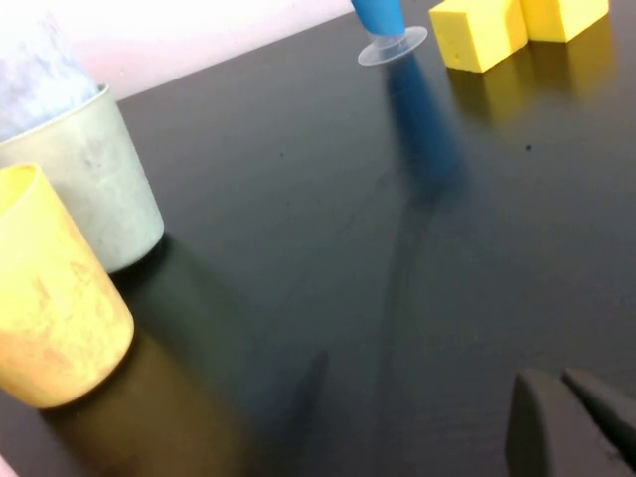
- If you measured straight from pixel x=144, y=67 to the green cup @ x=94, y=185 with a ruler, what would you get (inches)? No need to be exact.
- 15 inches
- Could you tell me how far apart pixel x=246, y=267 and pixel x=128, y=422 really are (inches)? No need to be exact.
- 3 inches
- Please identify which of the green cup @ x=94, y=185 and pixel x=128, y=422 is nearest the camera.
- Pixel x=128, y=422
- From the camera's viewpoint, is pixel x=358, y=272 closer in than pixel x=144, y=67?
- Yes
